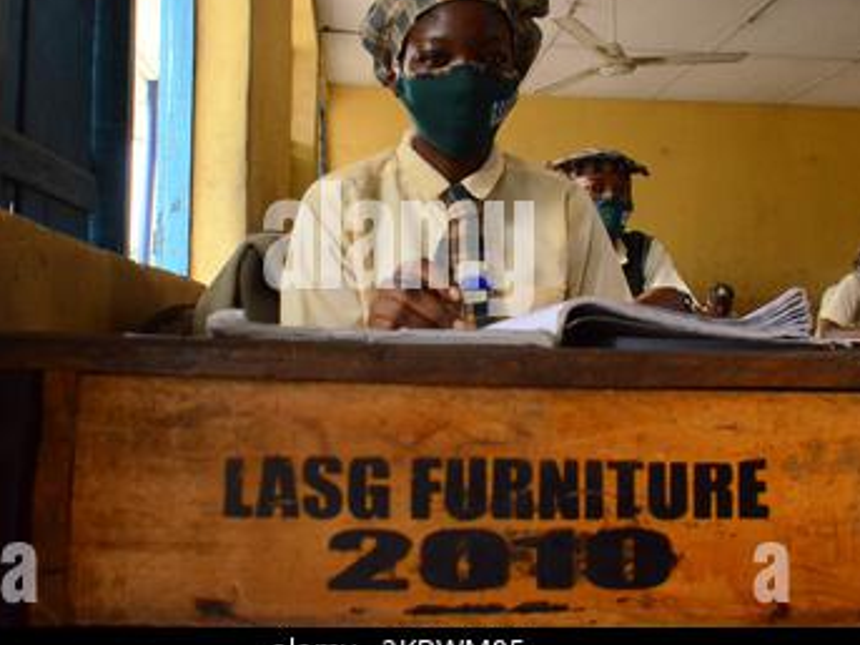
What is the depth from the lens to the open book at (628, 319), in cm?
63.3
